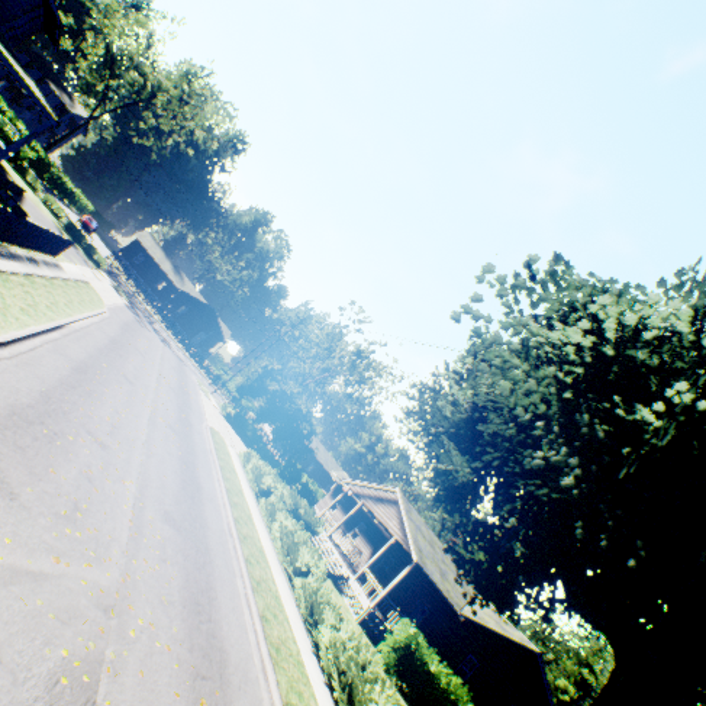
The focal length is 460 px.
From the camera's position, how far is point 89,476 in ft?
29.2

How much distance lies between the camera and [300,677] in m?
11.6

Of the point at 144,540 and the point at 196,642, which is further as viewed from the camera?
the point at 144,540

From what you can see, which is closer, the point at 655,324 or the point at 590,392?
the point at 655,324

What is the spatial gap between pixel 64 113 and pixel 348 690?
79701 mm

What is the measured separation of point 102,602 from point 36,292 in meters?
11.8

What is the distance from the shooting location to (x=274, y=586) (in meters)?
15.4

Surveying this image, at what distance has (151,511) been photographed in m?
10.6

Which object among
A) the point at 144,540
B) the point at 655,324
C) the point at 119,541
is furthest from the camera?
the point at 655,324

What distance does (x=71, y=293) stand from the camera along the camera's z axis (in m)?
19.2

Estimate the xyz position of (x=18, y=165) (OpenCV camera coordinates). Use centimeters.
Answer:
(-2674, -1492, 3368)

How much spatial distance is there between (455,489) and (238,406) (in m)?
46.4

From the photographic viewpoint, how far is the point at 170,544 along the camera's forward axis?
10.3 meters

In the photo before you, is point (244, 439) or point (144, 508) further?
point (244, 439)

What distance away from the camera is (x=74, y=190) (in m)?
55.9

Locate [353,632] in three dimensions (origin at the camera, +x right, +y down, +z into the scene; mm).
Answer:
(-104, 8352, 14575)

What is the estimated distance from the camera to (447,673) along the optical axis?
23988 millimetres

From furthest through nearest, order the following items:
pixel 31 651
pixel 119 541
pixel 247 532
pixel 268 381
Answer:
pixel 268 381, pixel 247 532, pixel 119 541, pixel 31 651

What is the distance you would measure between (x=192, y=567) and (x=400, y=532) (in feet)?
67.1

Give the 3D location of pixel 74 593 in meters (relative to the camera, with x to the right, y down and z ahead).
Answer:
(-3.78, 3.23, 6.13)

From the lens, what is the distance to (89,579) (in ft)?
21.8

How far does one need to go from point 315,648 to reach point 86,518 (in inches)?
382

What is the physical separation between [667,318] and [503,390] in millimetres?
4902
